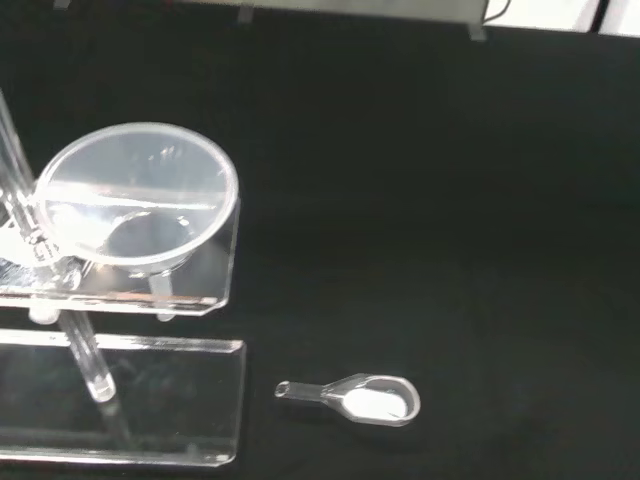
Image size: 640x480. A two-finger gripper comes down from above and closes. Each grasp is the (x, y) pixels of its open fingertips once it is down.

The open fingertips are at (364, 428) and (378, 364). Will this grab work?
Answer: Yes

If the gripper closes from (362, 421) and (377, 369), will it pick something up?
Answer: Yes

